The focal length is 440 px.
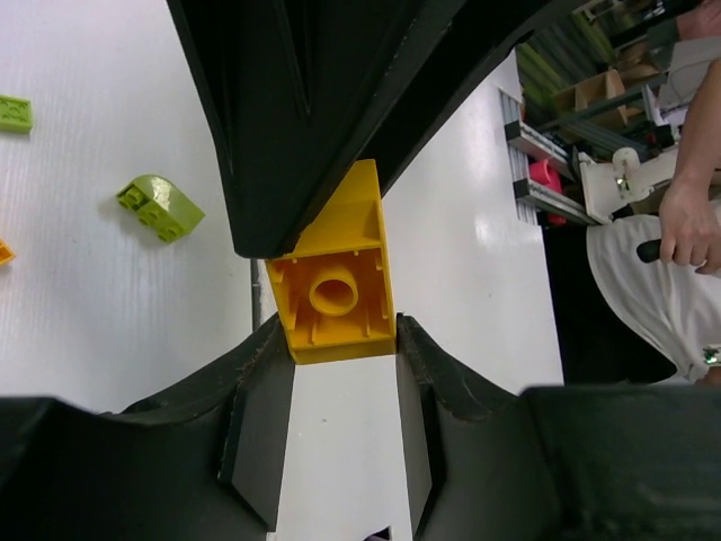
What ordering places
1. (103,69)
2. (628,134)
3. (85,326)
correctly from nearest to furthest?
(85,326) → (103,69) → (628,134)

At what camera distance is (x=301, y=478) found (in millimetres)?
351

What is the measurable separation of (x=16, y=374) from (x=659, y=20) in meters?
5.357

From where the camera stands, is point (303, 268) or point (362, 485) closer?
point (303, 268)

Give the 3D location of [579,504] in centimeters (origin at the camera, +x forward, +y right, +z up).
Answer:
(3.0, 1.5, -1.6)

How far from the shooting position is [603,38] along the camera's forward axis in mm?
4487

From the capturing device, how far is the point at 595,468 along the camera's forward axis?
3.1 centimetres

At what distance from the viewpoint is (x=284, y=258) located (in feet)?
0.378

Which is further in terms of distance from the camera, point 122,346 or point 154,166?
point 154,166

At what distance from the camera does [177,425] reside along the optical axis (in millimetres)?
57

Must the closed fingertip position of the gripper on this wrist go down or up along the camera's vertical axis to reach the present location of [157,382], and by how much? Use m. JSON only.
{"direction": "down", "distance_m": 0.056}

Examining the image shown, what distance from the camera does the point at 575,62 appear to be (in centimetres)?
423.0

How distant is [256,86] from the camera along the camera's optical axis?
92mm

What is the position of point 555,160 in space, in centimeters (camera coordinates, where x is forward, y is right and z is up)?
(88.2, 38.4, 22.2)

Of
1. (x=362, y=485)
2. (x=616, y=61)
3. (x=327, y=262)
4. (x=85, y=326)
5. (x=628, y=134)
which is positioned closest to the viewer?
(x=327, y=262)

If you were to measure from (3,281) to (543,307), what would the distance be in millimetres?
724

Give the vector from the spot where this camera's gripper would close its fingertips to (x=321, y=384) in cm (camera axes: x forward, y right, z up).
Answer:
(23.3, -3.1, -8.0)

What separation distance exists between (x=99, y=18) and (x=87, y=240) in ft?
0.527

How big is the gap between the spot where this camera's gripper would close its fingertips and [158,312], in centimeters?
20.3

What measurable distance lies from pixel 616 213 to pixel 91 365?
1.025 meters

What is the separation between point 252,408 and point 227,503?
0.75 inches

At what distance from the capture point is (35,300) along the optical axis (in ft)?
0.827

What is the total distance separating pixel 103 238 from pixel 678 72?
401.3 centimetres

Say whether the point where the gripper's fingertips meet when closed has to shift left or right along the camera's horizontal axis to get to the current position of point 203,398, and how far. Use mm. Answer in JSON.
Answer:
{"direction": "left", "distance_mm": 22}

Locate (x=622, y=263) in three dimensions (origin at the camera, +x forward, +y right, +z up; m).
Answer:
(0.875, 0.514, 0.016)

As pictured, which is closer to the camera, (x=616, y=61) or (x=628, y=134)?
(x=628, y=134)

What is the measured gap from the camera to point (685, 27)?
334.4 cm
